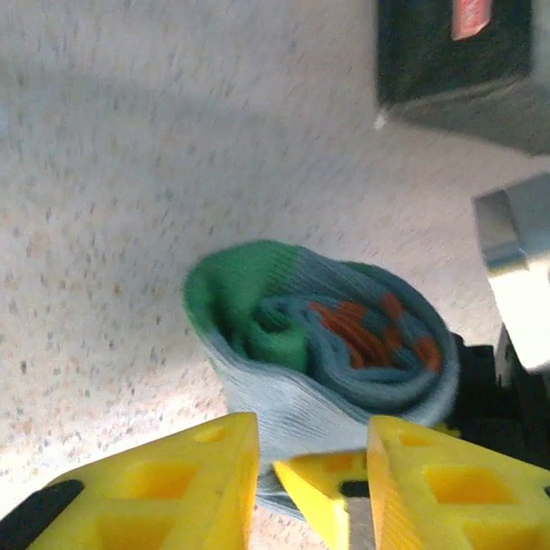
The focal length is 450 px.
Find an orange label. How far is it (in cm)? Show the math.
Location: (470, 17)
Opposite edges: (453, 20), (489, 20)
Apparent span = 489 − 453 = 36 px
Actual span ≈ 2.3 cm
Depth = focal length × actual span / apparent span = 450 × 2.3 / 36 = 28.8 cm
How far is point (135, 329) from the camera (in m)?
0.210
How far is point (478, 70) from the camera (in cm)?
27.2
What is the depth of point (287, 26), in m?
0.261
